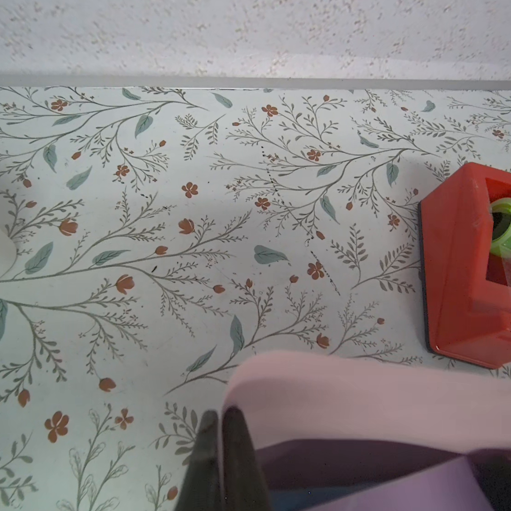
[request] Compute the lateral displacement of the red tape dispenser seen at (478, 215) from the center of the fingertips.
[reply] It comes to 0.202 m to the right.
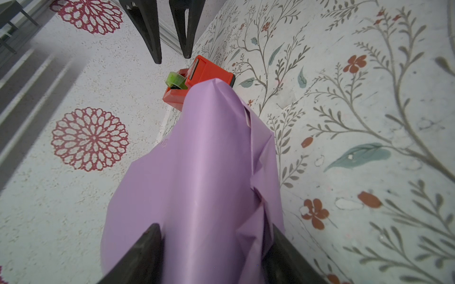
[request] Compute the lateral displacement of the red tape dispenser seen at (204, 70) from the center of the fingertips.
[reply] It comes to 0.017 m to the left.
